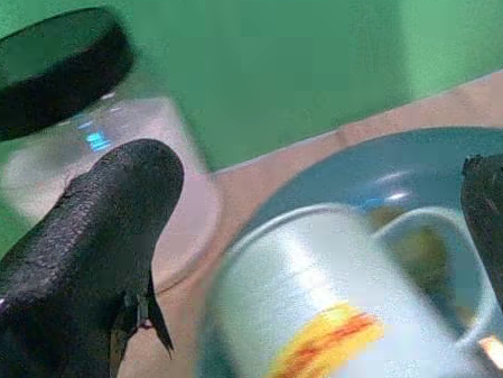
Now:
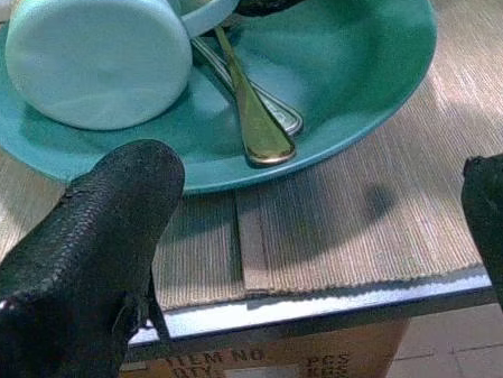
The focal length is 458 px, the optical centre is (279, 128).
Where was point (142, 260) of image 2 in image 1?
on the gripper
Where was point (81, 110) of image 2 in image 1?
out of view
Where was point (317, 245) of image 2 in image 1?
out of view
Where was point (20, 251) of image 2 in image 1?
on the gripper
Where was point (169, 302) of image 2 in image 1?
out of view
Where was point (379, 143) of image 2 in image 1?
out of view
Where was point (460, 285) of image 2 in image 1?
out of view
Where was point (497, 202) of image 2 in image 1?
on the gripper
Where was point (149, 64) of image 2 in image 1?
out of view
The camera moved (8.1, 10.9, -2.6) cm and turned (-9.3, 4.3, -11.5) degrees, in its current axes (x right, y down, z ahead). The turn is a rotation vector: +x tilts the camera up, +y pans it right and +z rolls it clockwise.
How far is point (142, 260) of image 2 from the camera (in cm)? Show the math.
In image 1: it moves with the camera, so can't triangulate
Estimated depth ≈ 8.0 cm
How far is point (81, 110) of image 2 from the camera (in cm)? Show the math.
In image 1: out of view, so can't triangulate
Estimated depth ≈ 19.0 cm
